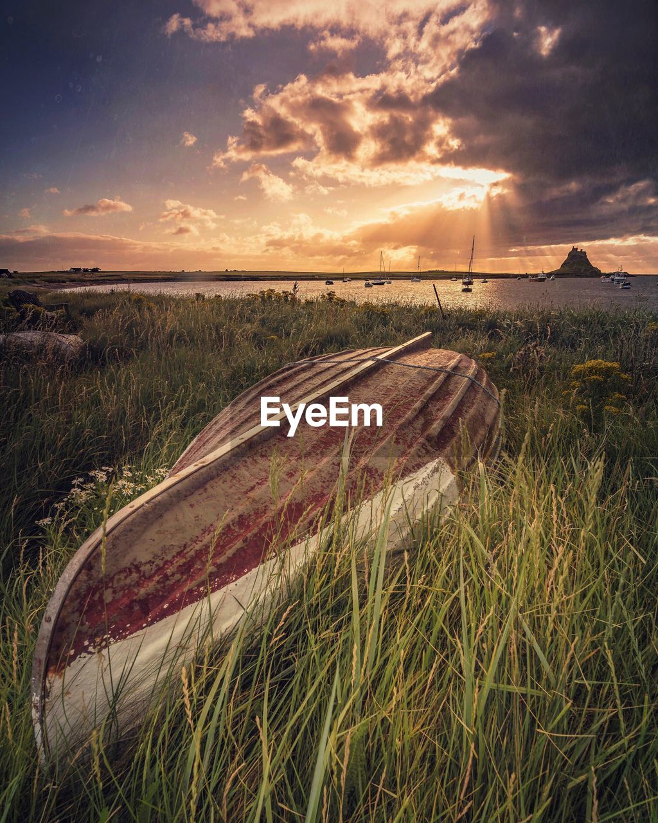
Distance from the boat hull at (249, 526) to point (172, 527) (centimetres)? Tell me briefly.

Between point (172, 527) and the boat hull at (249, 526), the distance is 37.1 centimetres.

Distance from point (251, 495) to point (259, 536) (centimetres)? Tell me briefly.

Between point (259, 536) and point (251, 495), the distance is 25.1 centimetres.

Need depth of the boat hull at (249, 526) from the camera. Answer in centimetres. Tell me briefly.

The boat hull at (249, 526) lies at roughly 252.6 centimetres from the camera.

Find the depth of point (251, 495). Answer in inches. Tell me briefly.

Point (251, 495) lies at roughly 104.8 inches from the camera.

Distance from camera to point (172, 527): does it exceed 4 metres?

No.

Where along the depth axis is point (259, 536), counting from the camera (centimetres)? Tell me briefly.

In camera coordinates, point (259, 536) has a depth of 249.8 centimetres.

